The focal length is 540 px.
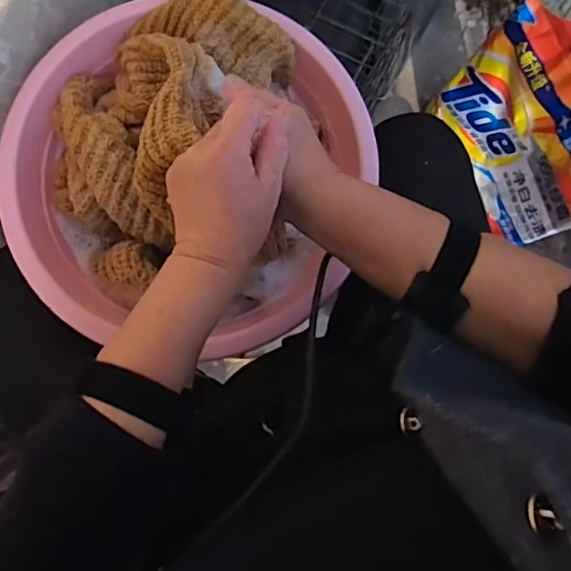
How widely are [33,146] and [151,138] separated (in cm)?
16.5

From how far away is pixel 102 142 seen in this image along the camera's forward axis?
1.556 feet

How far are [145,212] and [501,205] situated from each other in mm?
702

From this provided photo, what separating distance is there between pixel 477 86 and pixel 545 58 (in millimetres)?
149

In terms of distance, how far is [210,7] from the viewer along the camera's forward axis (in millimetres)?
471

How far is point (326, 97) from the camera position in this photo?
54.2cm

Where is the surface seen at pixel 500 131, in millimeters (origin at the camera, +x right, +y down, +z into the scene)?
(364, -268, 915)

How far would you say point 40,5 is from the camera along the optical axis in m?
0.488

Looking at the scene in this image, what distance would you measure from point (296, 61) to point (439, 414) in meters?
0.396

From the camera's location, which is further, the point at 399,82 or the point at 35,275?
the point at 399,82

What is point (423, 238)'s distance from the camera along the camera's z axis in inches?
14.59

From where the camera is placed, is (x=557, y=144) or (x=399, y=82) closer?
(x=557, y=144)

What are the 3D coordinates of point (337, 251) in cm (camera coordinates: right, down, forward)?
(3.7, -2.9, 40.0)

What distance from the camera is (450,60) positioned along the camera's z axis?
1105 millimetres

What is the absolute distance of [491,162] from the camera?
961 mm

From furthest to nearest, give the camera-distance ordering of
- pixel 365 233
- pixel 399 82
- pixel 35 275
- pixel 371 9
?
pixel 399 82 > pixel 371 9 > pixel 35 275 > pixel 365 233

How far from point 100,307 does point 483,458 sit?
0.382 m

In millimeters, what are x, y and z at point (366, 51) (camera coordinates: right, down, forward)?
(141, -410, 893)

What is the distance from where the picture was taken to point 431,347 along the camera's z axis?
363 millimetres

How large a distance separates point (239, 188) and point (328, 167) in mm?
77

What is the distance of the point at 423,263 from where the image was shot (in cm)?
37.2

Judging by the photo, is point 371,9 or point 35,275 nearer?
point 35,275

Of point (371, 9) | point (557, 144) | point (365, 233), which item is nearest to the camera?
point (365, 233)
